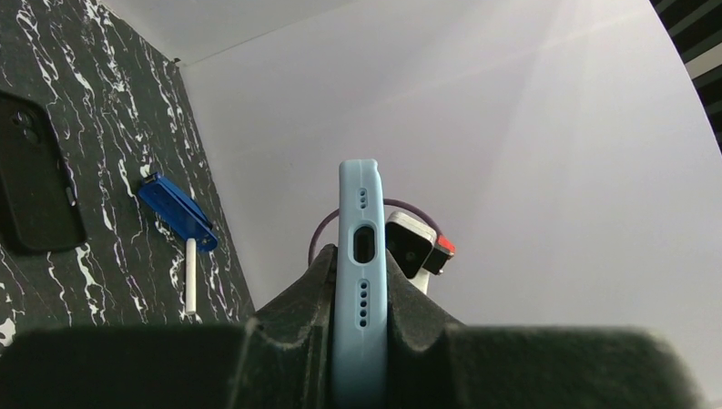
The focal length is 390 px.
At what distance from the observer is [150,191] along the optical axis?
0.530 meters

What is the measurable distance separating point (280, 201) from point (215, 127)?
220 mm

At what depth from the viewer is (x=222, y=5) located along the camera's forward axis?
2.442ft

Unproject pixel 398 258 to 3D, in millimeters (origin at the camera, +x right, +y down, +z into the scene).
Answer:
(30, 43, 317)

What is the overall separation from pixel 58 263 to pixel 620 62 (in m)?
0.980

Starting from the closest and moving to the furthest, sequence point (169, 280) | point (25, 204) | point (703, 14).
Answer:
1. point (25, 204)
2. point (169, 280)
3. point (703, 14)

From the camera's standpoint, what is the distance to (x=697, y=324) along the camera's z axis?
0.736 m

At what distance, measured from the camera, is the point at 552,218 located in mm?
775

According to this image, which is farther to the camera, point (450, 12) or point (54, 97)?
point (450, 12)

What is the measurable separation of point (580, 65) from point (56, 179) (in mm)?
896

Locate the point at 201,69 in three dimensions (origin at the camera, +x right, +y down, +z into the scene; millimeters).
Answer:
(-352, -297, 869)

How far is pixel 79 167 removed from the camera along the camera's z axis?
1.410 feet

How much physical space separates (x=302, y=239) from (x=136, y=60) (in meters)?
0.433

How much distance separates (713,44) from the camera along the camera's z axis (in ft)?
6.073

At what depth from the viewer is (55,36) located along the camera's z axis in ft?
1.546

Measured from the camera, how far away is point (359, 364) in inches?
3.20

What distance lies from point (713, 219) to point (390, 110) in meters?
0.667

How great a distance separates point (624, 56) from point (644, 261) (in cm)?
41.5

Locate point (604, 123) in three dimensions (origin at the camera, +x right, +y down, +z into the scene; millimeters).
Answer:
(489, -163, 784)

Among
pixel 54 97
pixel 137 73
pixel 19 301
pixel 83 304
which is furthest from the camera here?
pixel 137 73

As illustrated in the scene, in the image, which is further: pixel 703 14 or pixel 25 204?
pixel 703 14

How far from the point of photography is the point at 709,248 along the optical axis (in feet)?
2.442

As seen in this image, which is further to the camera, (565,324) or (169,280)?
(565,324)
